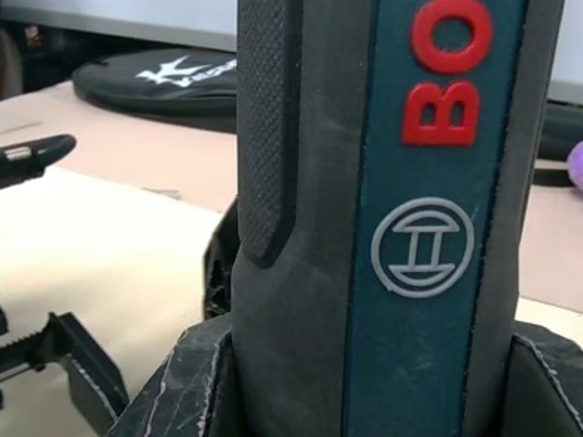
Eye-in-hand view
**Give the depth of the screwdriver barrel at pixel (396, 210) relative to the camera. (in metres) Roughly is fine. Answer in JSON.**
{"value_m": 0.06}

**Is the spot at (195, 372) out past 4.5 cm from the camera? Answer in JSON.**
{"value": true}

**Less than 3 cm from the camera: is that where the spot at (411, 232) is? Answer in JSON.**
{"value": false}

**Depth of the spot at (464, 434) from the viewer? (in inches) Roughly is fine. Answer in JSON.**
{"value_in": 3}

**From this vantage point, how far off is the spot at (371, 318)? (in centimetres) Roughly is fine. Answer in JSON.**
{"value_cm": 7}

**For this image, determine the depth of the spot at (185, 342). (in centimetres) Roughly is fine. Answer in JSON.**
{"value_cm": 8}

